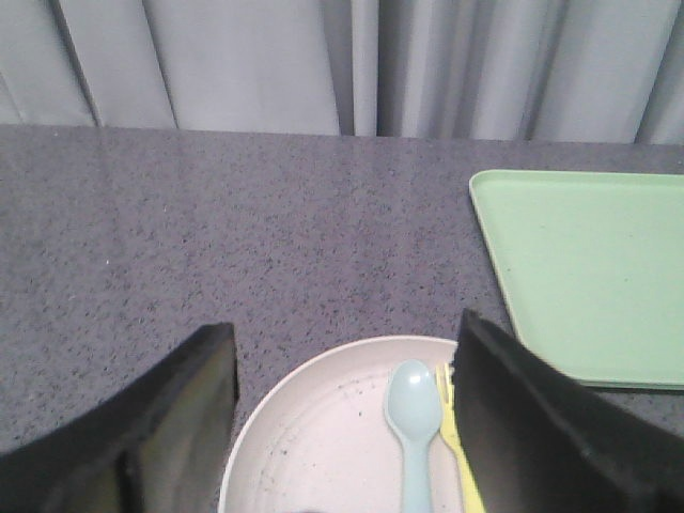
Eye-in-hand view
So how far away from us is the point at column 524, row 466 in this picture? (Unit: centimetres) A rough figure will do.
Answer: Roughly 8 cm.
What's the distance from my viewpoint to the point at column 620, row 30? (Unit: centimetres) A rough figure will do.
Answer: About 56 cm.
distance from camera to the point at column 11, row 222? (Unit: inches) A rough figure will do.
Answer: Around 18 in.
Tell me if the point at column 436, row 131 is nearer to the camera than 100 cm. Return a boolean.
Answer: true
